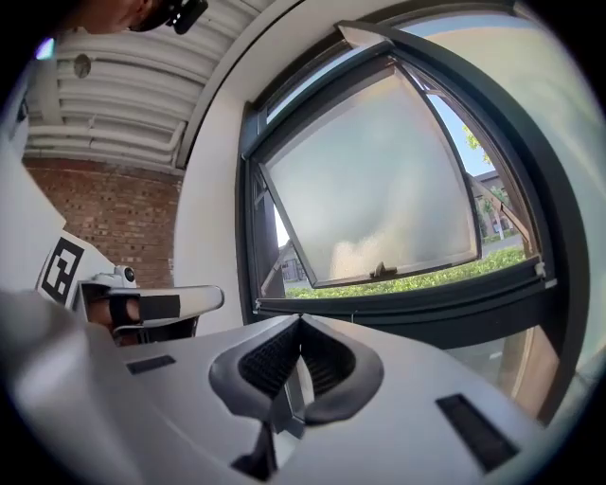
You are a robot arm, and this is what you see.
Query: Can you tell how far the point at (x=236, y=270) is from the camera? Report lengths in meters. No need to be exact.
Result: It's roughly 0.59m from the lens.
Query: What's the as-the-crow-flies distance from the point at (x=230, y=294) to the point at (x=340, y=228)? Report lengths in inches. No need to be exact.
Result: It comes to 22in.
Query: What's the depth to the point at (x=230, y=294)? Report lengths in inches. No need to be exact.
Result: The depth is 21in.
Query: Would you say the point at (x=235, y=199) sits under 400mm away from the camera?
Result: no
